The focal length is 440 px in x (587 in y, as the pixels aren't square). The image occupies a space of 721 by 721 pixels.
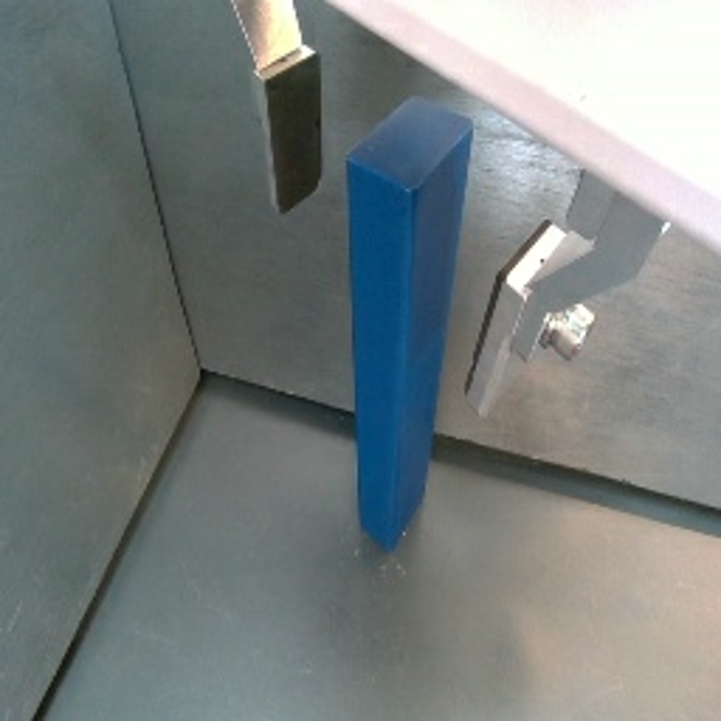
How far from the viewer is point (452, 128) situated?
0.12 meters

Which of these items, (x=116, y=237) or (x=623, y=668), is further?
(x=116, y=237)

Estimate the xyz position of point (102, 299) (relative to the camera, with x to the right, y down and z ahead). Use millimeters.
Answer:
(-131, -25, 230)

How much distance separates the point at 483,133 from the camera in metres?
0.23

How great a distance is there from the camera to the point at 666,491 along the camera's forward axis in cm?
21.4

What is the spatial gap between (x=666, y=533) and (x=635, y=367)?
0.06 m

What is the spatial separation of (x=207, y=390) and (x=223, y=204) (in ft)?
0.28

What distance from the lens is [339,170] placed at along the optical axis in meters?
0.24

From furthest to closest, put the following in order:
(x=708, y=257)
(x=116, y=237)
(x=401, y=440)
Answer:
1. (x=116, y=237)
2. (x=708, y=257)
3. (x=401, y=440)

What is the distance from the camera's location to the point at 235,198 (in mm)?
257

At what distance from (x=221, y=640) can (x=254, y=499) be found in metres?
0.05

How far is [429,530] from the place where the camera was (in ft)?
0.72

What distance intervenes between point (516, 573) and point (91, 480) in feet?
0.67

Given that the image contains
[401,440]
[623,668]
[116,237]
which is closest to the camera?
[401,440]

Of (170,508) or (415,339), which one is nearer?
(415,339)

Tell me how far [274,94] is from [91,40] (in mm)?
188

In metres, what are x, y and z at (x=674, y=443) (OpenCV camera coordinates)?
(0.157, 0.029, 0.212)

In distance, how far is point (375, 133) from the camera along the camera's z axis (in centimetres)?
11.5

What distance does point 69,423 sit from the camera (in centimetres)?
20.6

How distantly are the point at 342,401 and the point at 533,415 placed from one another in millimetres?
101

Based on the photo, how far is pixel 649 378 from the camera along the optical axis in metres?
0.21

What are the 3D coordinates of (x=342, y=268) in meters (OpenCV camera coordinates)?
(-0.005, -0.039, 0.244)

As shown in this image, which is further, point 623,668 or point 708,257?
point 708,257
